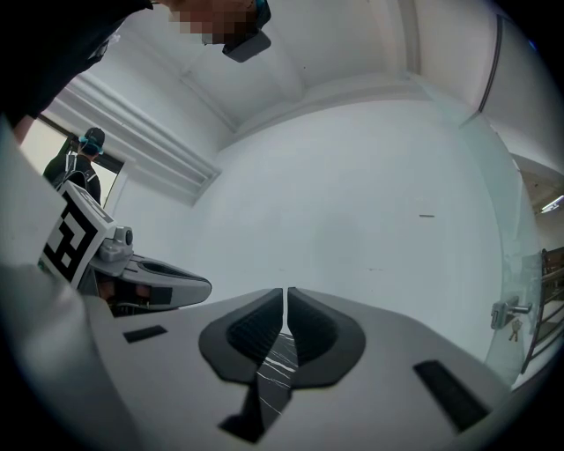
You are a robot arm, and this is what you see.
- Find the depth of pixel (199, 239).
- Approximately 130.6 cm
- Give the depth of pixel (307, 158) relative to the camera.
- Approximately 92.1 cm
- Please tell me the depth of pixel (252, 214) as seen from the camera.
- Approximately 101.3 cm
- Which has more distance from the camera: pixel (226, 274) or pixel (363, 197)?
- Pixel (226, 274)
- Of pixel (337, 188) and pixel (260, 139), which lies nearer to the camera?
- Pixel (337, 188)
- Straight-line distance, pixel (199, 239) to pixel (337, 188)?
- Approximately 140.9 cm
